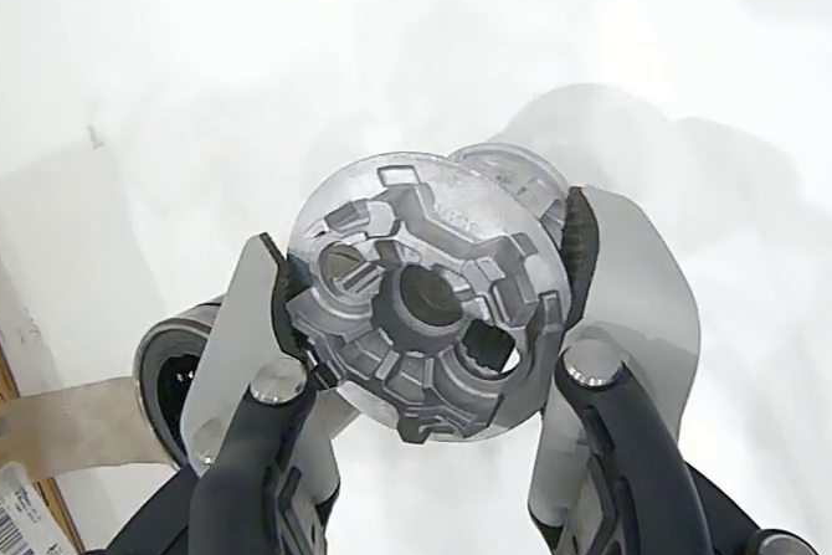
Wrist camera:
The real-world width of the round grey metal casting is close to 5.0 centimetres.
